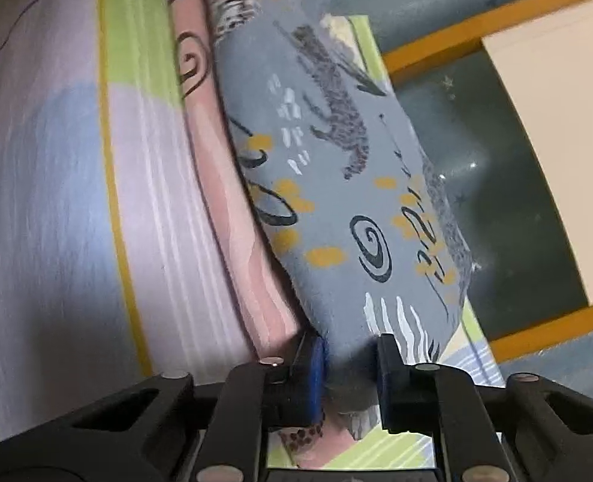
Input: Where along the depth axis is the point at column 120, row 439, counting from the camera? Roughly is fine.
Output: 7 centimetres
